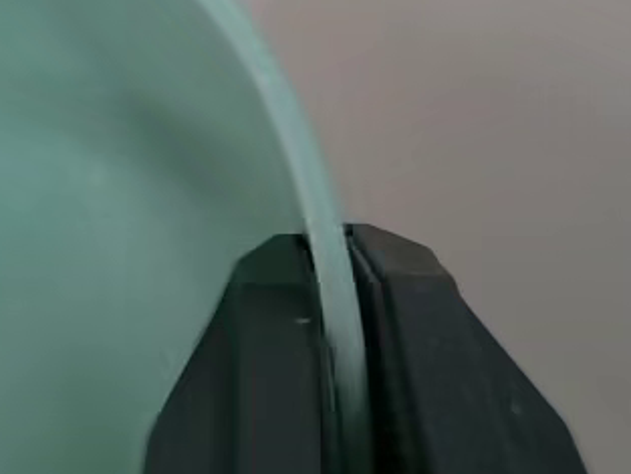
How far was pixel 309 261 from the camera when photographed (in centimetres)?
7.8

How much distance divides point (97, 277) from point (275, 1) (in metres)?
0.07

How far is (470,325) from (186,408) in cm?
2.5

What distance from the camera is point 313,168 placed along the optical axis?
0.264ft

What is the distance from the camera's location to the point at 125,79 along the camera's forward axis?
11.4cm

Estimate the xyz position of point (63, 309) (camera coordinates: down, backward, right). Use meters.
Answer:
(0.012, -0.129, -0.041)

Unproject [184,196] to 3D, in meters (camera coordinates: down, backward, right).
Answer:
(-0.006, -0.122, -0.020)

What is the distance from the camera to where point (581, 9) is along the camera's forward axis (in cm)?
14.6

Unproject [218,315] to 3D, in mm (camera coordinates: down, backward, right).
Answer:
(7, -72, -9)

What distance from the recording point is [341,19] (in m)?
0.16

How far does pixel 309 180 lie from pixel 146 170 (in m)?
0.05

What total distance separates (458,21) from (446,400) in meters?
0.10

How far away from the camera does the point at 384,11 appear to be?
6.26 inches

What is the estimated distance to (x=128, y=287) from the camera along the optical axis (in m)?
0.13

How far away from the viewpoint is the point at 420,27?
0.15m

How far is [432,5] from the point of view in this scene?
0.513ft
